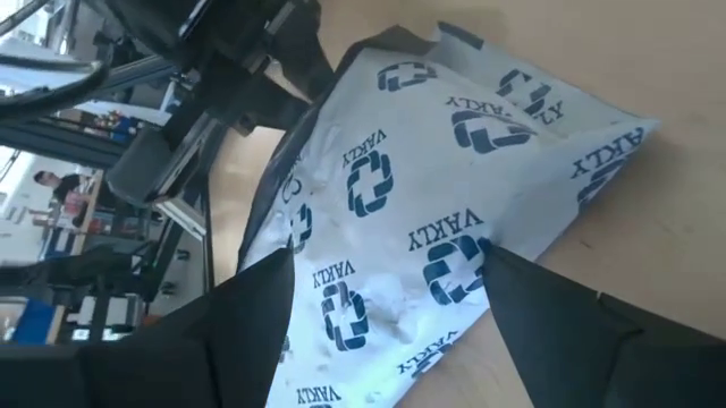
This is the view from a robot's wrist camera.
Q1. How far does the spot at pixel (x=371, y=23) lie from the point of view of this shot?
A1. 0.21 m

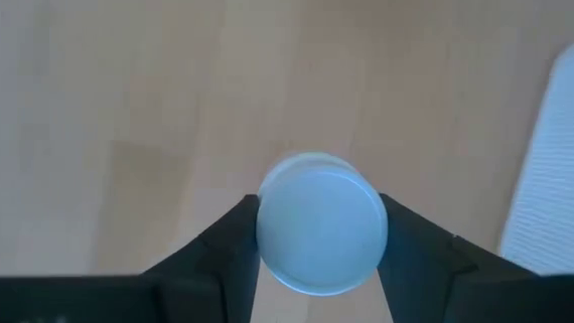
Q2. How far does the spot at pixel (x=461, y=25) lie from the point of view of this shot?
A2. 0.21 m

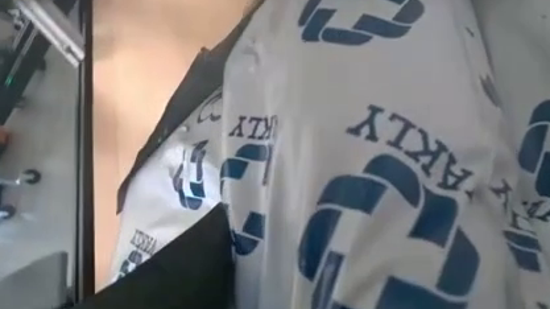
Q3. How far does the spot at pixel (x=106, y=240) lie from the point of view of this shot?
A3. 0.29 m

